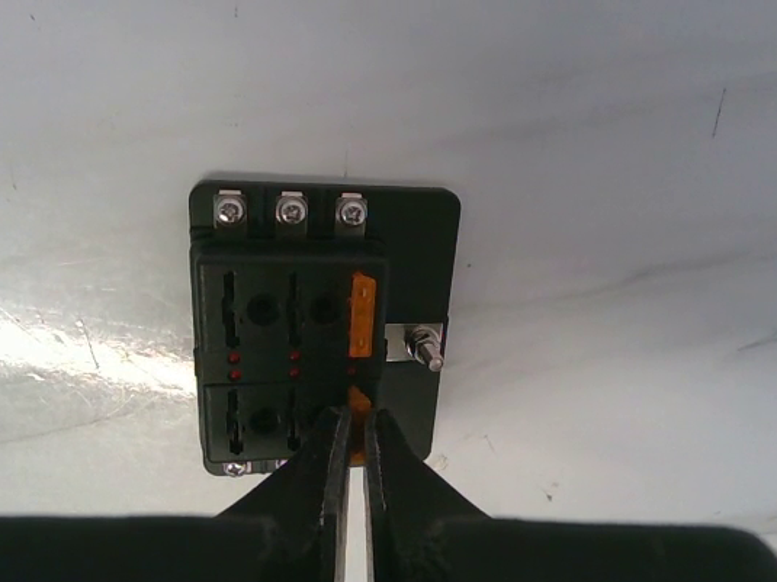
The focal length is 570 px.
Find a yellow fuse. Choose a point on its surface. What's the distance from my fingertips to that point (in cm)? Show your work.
Where the fingertips would meet: pixel (345, 421), depth ≈ 14.9 cm
Yellow fuse: pixel (365, 286), depth ≈ 14.1 cm
Forward = object depth − fingertip depth = 14.1 − 14.9 = -0.8 cm
Right of the fingertips ≈ 0.5 cm
Down from the fingertips ≈ -3.4 cm
Straight-line distance = √(forward² + right² + down²) = √((-0.8)² + 0.5² + (-3.4)²) = 3.5 cm
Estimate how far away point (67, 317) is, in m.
0.148
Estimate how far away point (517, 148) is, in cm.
15.4
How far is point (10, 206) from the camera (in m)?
0.135
